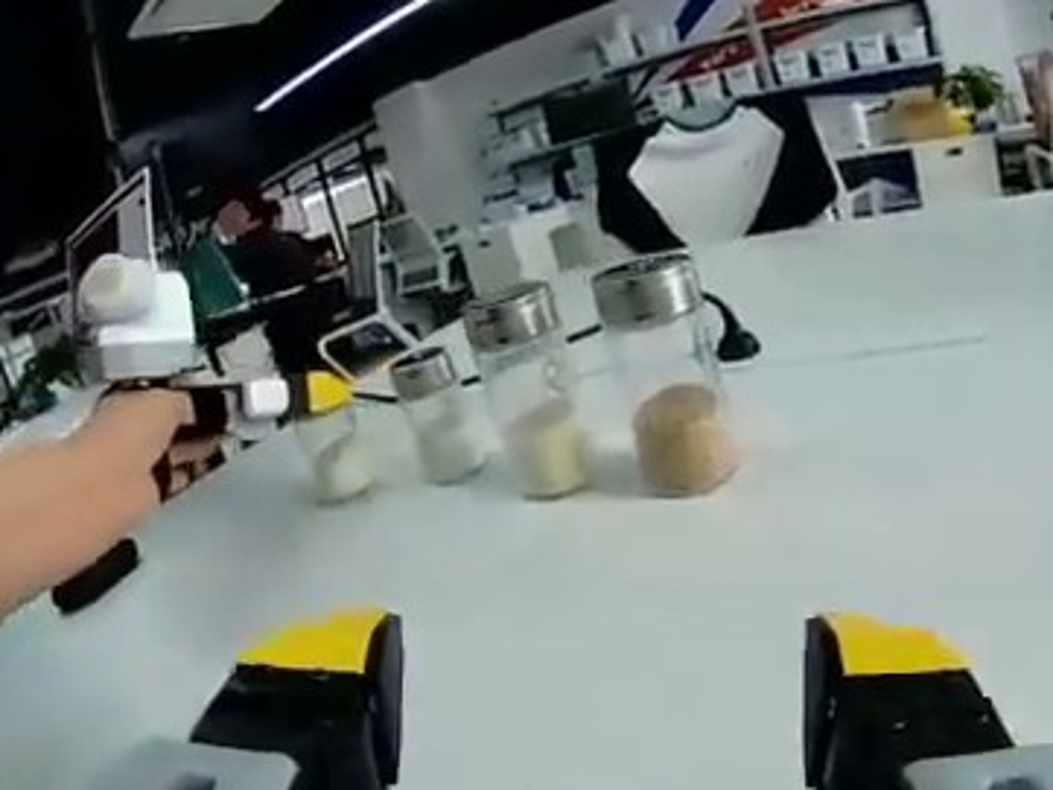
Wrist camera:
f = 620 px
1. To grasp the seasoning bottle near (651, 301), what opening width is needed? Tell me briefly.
Something like 1.9 inches.
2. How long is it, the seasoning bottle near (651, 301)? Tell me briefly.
Looks like 5.1 inches.
